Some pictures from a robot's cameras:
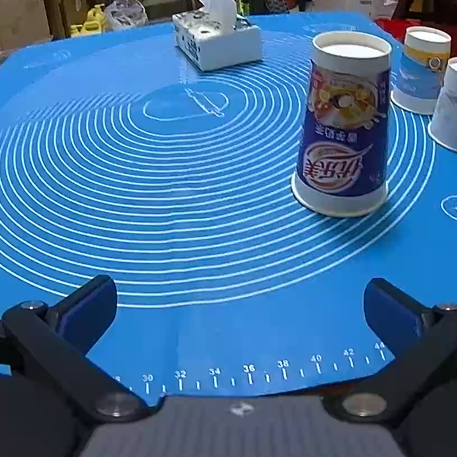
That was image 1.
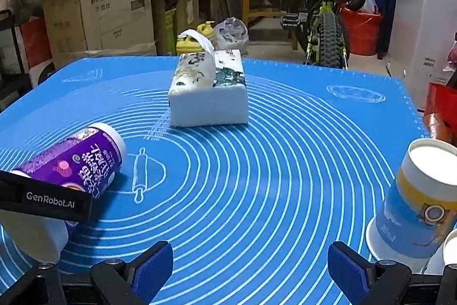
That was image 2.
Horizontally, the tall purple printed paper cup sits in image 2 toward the left.
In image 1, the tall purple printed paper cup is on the right.
